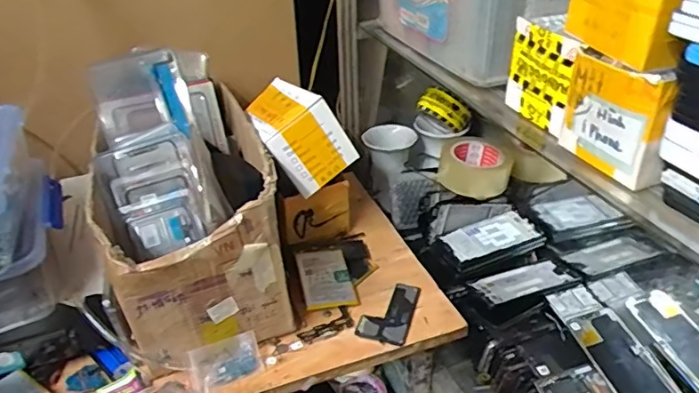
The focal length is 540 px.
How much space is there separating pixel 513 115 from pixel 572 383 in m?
0.35

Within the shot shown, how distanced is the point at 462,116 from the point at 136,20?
60.5cm

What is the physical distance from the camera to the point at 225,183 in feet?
2.31

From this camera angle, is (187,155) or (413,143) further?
(413,143)

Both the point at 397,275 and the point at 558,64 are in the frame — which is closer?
the point at 558,64

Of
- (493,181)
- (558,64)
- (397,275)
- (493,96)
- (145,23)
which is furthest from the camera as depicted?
(145,23)

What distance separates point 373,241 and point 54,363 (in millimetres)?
422

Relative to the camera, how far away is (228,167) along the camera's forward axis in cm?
70.1

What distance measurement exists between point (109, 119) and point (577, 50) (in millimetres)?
578

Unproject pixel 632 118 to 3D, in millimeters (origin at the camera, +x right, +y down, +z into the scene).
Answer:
(222, -61, 426)

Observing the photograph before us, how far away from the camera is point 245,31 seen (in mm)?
1119

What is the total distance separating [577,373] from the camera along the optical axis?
26.77 inches

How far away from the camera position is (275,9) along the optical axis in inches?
43.13

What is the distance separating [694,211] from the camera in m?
0.41

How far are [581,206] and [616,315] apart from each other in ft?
0.72

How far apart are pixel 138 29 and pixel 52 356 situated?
657 millimetres

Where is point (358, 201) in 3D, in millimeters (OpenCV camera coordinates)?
(15, 8, 885)

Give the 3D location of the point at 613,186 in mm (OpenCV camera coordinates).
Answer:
(223, -9, 459)

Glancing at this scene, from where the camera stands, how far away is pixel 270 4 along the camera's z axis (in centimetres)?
106.8

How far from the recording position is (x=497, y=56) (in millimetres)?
611

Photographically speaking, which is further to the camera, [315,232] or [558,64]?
[315,232]

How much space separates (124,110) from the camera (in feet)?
2.37

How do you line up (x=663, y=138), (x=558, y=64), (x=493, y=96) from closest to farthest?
(x=663, y=138)
(x=558, y=64)
(x=493, y=96)
